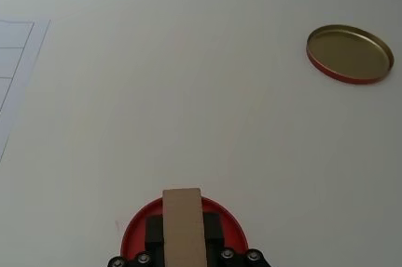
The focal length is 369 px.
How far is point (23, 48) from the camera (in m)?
0.29
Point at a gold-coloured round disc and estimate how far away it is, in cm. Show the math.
Position in the image: (349, 52)
Endpoints: (306, 43), (392, 65)
Size in pixels = √((392 − 306)² + (65 − 43)²) = 89 px
Physical size ≈ 6.7 cm
Depth = focal length × physical size / size in pixels = 369 × 6.7 / 89 = 27.8 cm
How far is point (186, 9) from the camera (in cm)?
32.5
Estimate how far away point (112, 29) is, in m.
0.30
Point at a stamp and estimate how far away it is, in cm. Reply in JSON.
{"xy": [186, 247], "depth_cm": 15.3}
